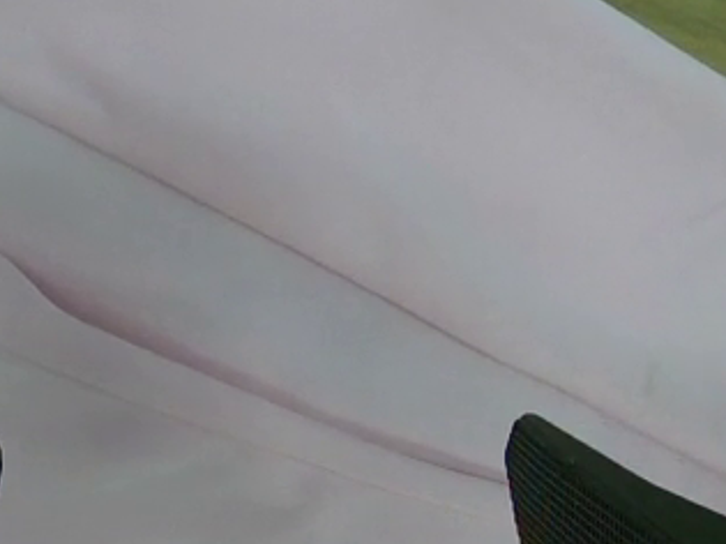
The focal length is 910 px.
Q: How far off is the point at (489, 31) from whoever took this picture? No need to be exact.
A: 0.24 m
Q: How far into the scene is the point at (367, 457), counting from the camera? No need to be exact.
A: 0.24 m
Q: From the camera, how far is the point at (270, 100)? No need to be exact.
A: 0.22 m
